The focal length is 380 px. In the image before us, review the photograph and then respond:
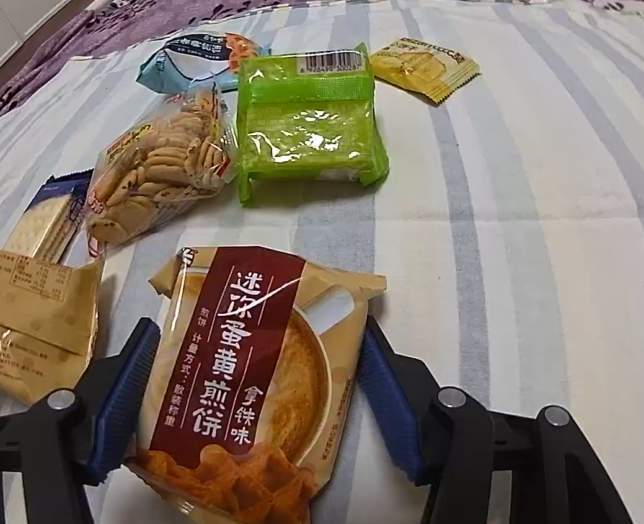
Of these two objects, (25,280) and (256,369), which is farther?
(25,280)

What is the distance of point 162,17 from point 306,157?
2.370 feet

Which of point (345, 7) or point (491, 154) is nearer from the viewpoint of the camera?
point (491, 154)

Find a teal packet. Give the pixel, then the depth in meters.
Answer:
(196, 58), 0.256 meters

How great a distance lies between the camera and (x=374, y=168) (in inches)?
6.18

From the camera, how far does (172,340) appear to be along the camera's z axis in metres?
0.10

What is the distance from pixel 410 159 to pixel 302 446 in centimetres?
13.4

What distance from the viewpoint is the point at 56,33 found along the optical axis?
0.69 meters

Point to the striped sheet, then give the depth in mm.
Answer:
(537, 250), 136 mm

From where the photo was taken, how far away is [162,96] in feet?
0.94

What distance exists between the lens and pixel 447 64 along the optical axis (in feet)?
0.67

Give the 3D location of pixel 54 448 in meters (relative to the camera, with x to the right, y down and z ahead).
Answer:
(-0.050, 0.039, 0.054)

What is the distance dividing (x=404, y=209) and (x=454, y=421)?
10.0cm

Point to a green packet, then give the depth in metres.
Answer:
(308,133), 0.154 metres

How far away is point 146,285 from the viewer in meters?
0.16

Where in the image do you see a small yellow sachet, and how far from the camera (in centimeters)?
(426,67), 20.2 centimeters

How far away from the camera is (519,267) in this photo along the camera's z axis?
0.13 m

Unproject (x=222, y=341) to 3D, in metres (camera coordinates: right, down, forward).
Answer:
(-0.027, 0.023, 0.103)

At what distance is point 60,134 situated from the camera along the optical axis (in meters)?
0.30

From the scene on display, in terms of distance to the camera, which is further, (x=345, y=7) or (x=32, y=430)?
(x=345, y=7)

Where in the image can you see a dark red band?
(258, 374)

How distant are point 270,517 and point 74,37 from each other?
1.09 m

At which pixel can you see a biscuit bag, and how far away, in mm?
(159,170), 162 mm
